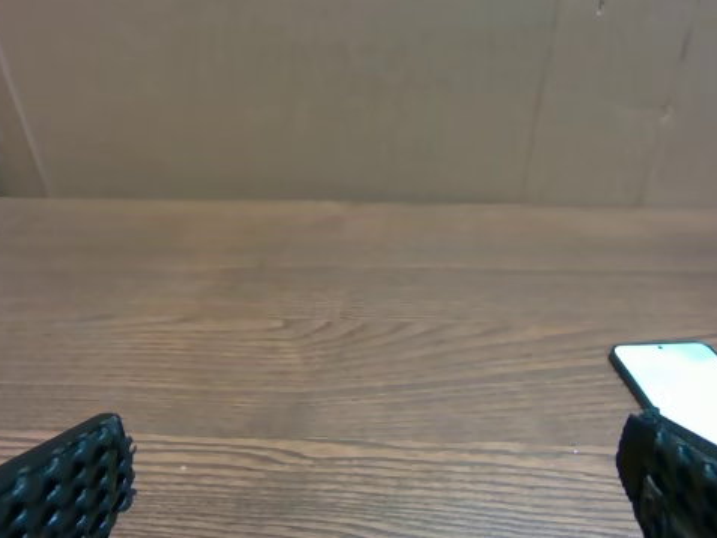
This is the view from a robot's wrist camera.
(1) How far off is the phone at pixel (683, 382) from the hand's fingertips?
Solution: 32 cm
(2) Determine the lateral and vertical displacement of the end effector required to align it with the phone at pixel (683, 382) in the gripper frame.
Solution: 22 cm right and 14 cm down
